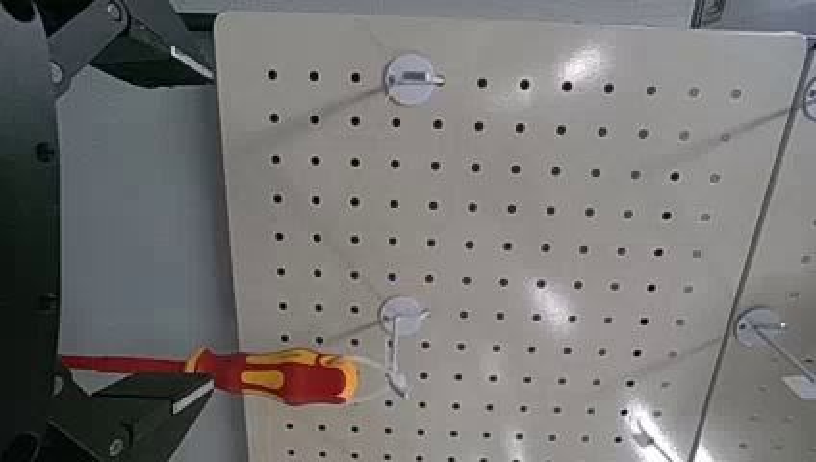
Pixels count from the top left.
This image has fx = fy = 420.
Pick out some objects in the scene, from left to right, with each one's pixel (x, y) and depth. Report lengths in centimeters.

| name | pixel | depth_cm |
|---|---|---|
| white wall hook | [410, 79] | 28.4 |
| white pegboard | [572, 210] | 30.7 |
| white pegboard | [753, 416] | 35.8 |
| white wall hook | [755, 326] | 32.9 |

